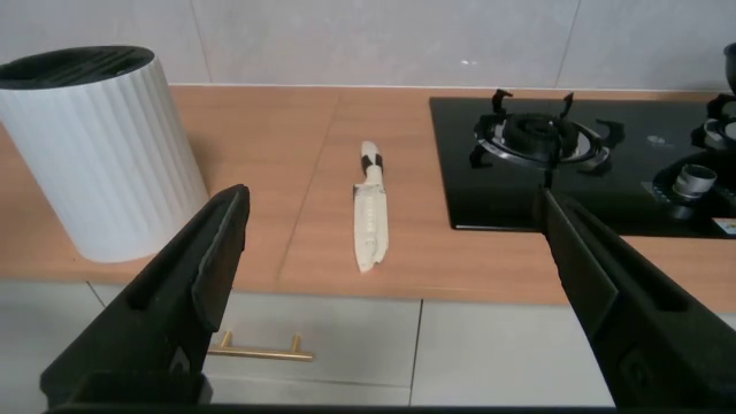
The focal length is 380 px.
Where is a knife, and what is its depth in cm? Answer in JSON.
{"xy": [370, 207], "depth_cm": 48.5}
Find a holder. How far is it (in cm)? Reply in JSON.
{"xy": [98, 155], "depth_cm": 35.8}
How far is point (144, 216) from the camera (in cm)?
41.4
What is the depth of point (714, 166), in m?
0.566
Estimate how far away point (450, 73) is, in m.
0.850
